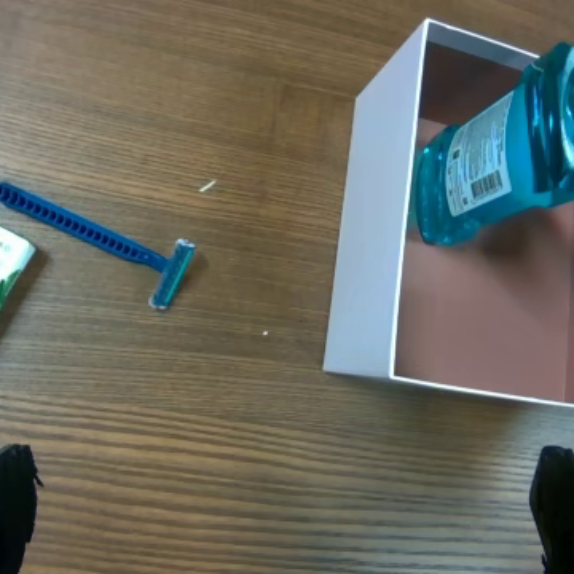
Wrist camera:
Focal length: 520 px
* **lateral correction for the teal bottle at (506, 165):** right
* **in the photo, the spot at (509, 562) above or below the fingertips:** below
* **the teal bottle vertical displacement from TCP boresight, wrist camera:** 0.5 in up
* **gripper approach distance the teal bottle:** 7.6 in
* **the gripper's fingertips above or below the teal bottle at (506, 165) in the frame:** below
